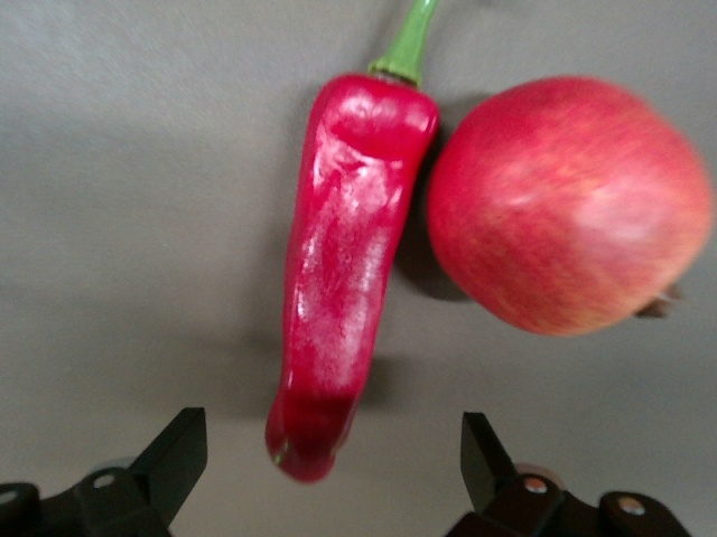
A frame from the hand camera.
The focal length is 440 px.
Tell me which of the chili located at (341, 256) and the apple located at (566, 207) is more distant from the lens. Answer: The chili.
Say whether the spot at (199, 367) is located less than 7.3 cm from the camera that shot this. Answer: No.
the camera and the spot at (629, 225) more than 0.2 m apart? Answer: No.
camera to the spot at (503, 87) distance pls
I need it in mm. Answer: 158 mm.
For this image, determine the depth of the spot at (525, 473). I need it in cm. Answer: 11.0 cm.
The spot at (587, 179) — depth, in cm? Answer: 10.3 cm.
